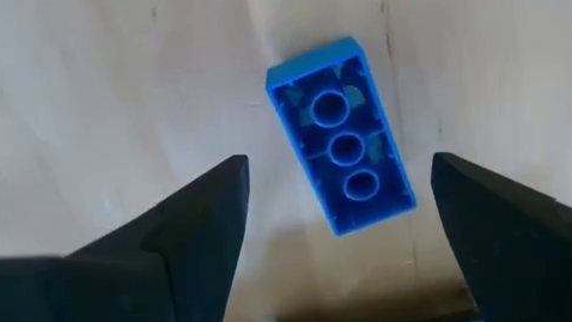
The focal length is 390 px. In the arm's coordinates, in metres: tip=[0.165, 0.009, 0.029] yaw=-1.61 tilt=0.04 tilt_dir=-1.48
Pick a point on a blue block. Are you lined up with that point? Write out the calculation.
Blue block: pixel (321, 87)
Going straight down, the gripper lands at: (328, 132)
Error right in the picture ≈ -0.004 m
Error up in the picture ≈ 0.016 m
Picture right, in the arm's axes = (cos(yaw), sin(yaw)) = (cos(-1.61), sin(-1.61)) = (-0.039, -0.999)
Picture up, in the arm's axes = (-sin(yaw), cos(yaw)) = (0.999, -0.039)
Move = error right · picture right + error up · picture up = -0.004 · (-0.039, -0.999) + 0.016 · (0.999, -0.039) = (0.016, 0.003) m
New position = tip + move = (0.165, 0.009) + (0.016, 0.003) = (0.181, 0.012) m
Length of the move = √(0.016² + 0.003²) = 0.016 m
Lined up (within 0.02 m)? 0.016 < 0.02, so yes
